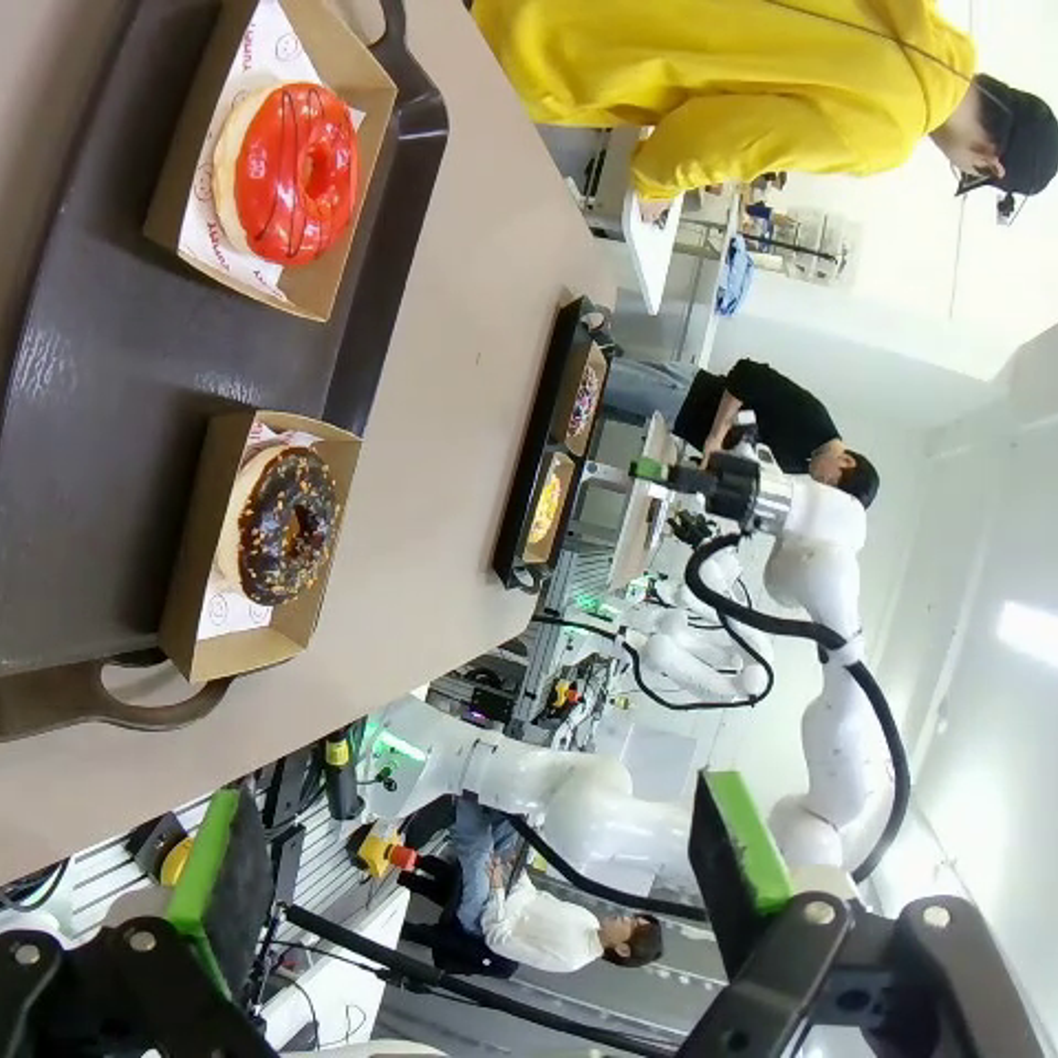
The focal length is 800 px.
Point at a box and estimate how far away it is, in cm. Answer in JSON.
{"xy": [258, 649], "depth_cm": 46.8}
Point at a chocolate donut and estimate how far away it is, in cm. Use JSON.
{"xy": [283, 541], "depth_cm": 44.0}
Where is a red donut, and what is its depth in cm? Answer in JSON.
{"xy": [287, 144], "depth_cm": 33.0}
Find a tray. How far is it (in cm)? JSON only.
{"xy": [135, 347], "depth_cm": 33.3}
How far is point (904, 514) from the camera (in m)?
4.757
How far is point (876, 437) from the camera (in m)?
4.782
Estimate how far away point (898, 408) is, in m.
4.531
